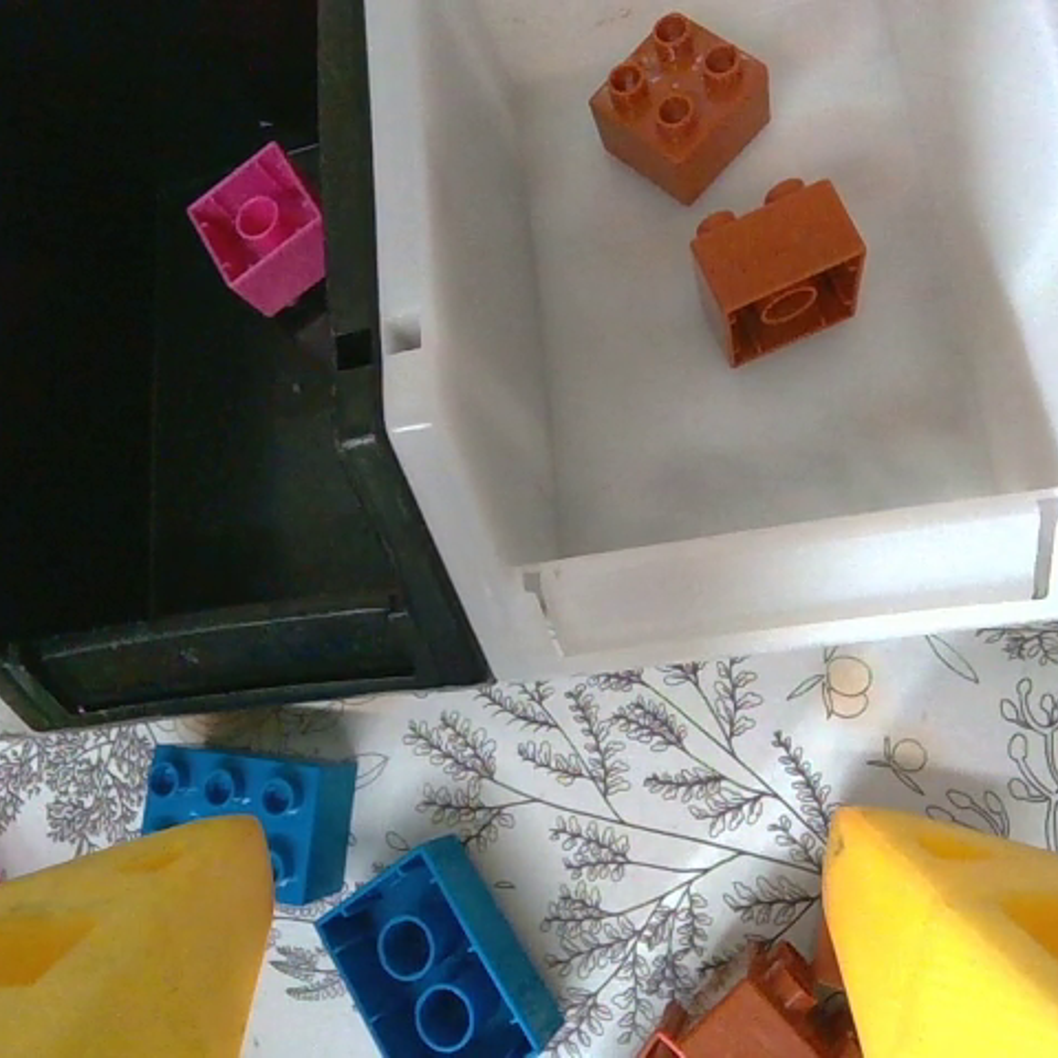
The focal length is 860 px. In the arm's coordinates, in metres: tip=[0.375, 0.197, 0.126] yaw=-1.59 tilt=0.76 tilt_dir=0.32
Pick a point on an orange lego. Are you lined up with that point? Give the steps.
Orange lego: pixel (774, 1015)
Spot straight below the gripper: (689, 805)
Offset right in the picture ≈ 0.018 m
Offset up in the picture ≈ -0.035 m
Picture right, in the arm's axes = (cos(yaw), sin(yaw)) = (cos(-1.59), sin(-1.59)) = (-0.019, -1.000)
Picture up, in the arm's axes = (-sin(yaw), cos(yaw)) = (1.000, -0.019)
Move = offset right × picture right + offset up × picture up = 0.018 × (-0.019, -1.000) + (-0.035) × (1.000, -0.019) = (-0.035, -0.017) m
New position = tip + move = (0.375, 0.197) + (-0.035, -0.017) = (0.340, 0.180) m
Distance to move = √((-0.035)² + (-0.017)²) = 0.039 m
Lined up (within 0.02 m)? 0.039 ≥ 0.02, so no
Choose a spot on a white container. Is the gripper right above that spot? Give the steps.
White container: pixel (940, 463)
Spot straight below the gripper: (689, 805)
Offset right in the picture ≈ 0.062 m
Offset up in the picture ≈ 0.072 m
Picture right, in the arm's axes = (cos(yaw), sin(yaw)) = (cos(-1.59), sin(-1.59)) = (-0.019, -1.000)
Picture up, in the arm's axes = (-sin(yaw), cos(yaw)) = (1.000, -0.019)
Move = offset right × picture right + offset up × picture up = 0.062 × (-0.019, -1.000) + 0.072 × (1.000, -0.019) = (0.071, -0.063) m
New position = tip + move = (0.375, 0.197) + (0.071, -0.063) = (0.446, 0.134) m
Distance to move = √(0.071² + (-0.063)²) = 0.095 m
Lined up (within 0.02 m)? 0.095 ≥ 0.02, so no
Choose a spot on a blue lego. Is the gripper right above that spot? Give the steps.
Blue lego: pixel (430, 959)
Spot straight below the gripper: (689, 805)
Offset right in the picture ≈ -0.053 m
Offset up in the picture ≈ -0.031 m
Picture right, in the arm's axes = (cos(yaw), sin(yaw)) = (cos(-1.59), sin(-1.59)) = (-0.019, -1.000)
Picture up, in the arm's axes = (-sin(yaw), cos(yaw)) = (1.000, -0.019)
Move = offset right × picture right + offset up × picture up = -0.053 × (-0.019, -1.000) + (-0.031) × (1.000, -0.019) = (-0.030, 0.054) m
New position = tip + move = (0.375, 0.197) + (-0.030, 0.054) = (0.345, 0.251) m
Distance to move = √((-0.030)² + 0.054²) = 0.062 m
Lined up (within 0.02 m)? 0.062 ≥ 0.02, so no
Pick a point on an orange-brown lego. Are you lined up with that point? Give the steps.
Orange-brown lego: pixel (679, 109)
Spot straight below the gripper: (689, 805)
Offset right in the picture ≈ 0.012 m
Offset up in the picture ≈ 0.161 m
Picture right, in the arm's axes = (cos(yaw), sin(yaw)) = (cos(-1.59), sin(-1.59)) = (-0.019, -1.000)
Picture up, in the arm's axes = (-sin(yaw), cos(yaw)) = (1.000, -0.019)
Move = offset right × picture right + offset up × picture up = 0.012 × (-0.019, -1.000) + 0.161 × (1.000, -0.019) = (0.161, -0.015) m
New position = tip + move = (0.375, 0.197) + (0.161, -0.015) = (0.536, 0.182) m
Distance to move = √(0.161² + (-0.015)²) = 0.162 m
Lined up (within 0.02 m)? 0.162 ≥ 0.02, so no
